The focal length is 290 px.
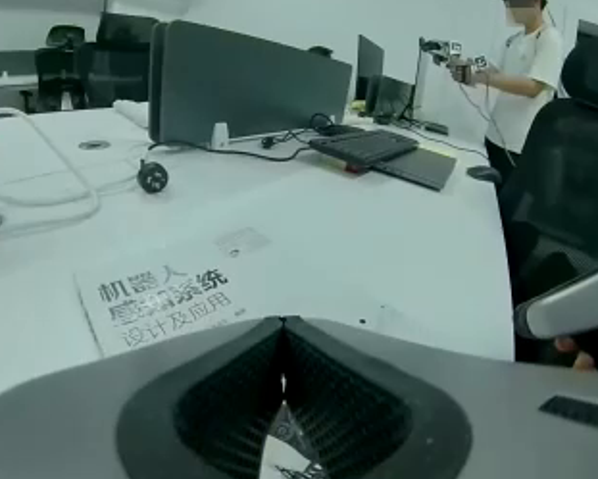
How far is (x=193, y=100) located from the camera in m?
0.50

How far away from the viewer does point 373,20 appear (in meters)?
1.94

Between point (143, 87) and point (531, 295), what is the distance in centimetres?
157.9

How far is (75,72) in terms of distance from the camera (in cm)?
178.2

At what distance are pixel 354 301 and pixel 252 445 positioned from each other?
0.16 m

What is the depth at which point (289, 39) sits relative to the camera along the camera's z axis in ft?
7.73

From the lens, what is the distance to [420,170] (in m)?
0.63

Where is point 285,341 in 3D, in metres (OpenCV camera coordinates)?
(-0.005, 0.038, 0.108)

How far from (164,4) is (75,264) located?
401.5cm

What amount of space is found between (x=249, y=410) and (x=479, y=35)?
2554 mm

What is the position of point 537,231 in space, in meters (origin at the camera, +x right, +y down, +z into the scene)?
(0.452, 0.005, 0.478)

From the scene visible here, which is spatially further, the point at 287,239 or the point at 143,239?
the point at 287,239

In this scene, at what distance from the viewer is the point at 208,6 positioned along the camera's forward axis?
2624 mm

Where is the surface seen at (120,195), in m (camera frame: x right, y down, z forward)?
(-0.243, -0.053, 0.352)

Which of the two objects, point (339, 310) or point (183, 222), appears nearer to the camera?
point (339, 310)

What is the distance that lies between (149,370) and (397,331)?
185mm

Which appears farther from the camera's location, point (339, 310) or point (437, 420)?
point (339, 310)

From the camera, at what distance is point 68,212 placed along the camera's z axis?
0.950 ft

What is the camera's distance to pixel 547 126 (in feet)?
1.68

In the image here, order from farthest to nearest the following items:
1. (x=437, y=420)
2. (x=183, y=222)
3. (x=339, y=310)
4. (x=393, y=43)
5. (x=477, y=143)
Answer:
(x=393, y=43) > (x=477, y=143) > (x=183, y=222) > (x=339, y=310) > (x=437, y=420)

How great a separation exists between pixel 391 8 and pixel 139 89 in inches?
80.50

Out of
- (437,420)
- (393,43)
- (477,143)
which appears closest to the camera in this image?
(437,420)

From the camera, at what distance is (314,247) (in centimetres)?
32.8
